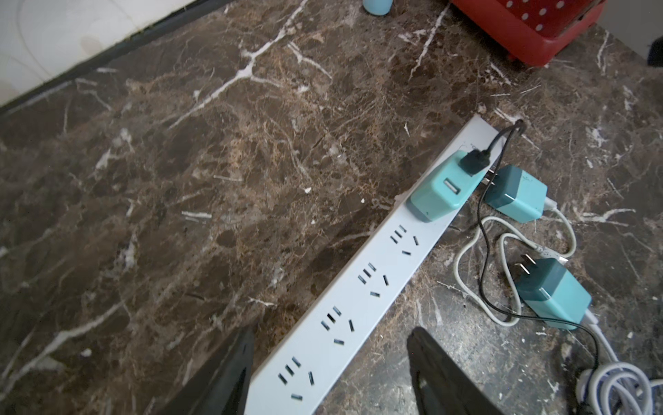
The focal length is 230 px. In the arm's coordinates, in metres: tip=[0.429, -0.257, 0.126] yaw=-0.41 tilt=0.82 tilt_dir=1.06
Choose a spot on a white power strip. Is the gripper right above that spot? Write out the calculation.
White power strip: at (298, 375)
Going straight down, the gripper lands at: (318, 320)
Gap right in the image ~ -0.013 m
Gap up in the image ~ -0.032 m
Image right, in the arm's axes = (cos(yaw), sin(yaw)) = (cos(-0.41), sin(-0.41)) = (0.917, -0.399)
Image up, in the arm's axes = (-sin(yaw), cos(yaw)) = (0.399, 0.917)
Move = gap right * image right + gap up * image up = -0.013 * (0.917, -0.399) + (-0.032) * (0.399, 0.917) = (-0.025, -0.024) m
Goal = tip + move = (0.429, -0.257) + (-0.025, -0.024) = (0.404, -0.281) m
Distance to move = sqrt((-0.025)**2 + (-0.024)**2) = 0.035 m
Lined up (within 0.02 m)? 0.035 >= 0.02, so no
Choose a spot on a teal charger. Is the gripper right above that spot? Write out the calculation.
Teal charger: at (549, 288)
Going straight down, the gripper lands at: (318, 320)
Gap right in the image ~ 0.205 m
Gap up in the image ~ 0.019 m
Image right, in the arm's axes = (cos(yaw), sin(yaw)) = (cos(-0.41), sin(-0.41)) = (0.917, -0.399)
Image up, in the arm's axes = (-sin(yaw), cos(yaw)) = (0.399, 0.917)
Move = gap right * image right + gap up * image up = 0.205 * (0.917, -0.399) + 0.019 * (0.399, 0.917) = (0.196, -0.064) m
Goal = tip + move = (0.429, -0.257) + (0.196, -0.064) = (0.625, -0.321) m
Distance to move = sqrt(0.196**2 + (-0.064)**2) = 0.206 m
Lined up (within 0.02 m)? 0.206 >= 0.02, so no
